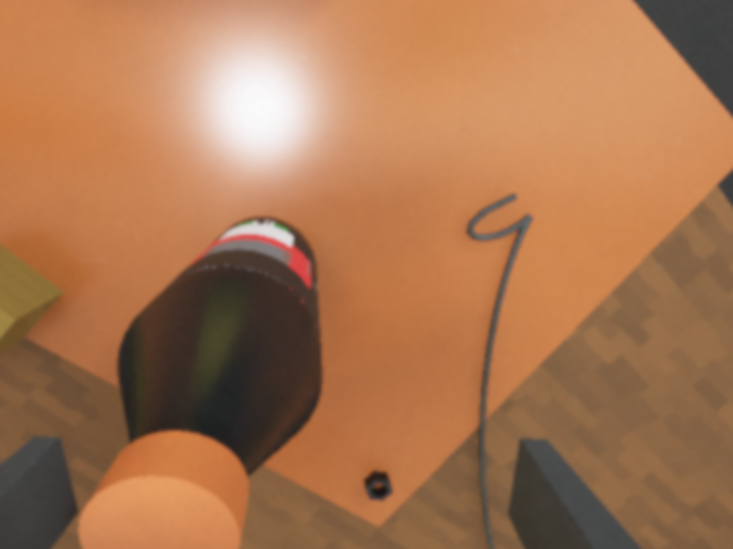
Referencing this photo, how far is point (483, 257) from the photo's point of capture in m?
0.28

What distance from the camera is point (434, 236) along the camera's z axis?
27.2 centimetres

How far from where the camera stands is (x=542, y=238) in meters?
0.28

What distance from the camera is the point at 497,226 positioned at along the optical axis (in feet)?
0.91

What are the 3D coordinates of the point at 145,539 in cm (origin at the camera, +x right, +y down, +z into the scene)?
(-4.2, 5.1, 7.4)

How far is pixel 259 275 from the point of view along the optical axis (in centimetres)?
14.0

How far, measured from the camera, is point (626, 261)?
294mm

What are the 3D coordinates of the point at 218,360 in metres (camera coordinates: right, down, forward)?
(-0.038, 0.022, 0.104)

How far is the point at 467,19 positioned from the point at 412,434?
26.7 centimetres

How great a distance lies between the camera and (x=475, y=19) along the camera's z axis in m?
0.24

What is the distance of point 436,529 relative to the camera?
345 millimetres
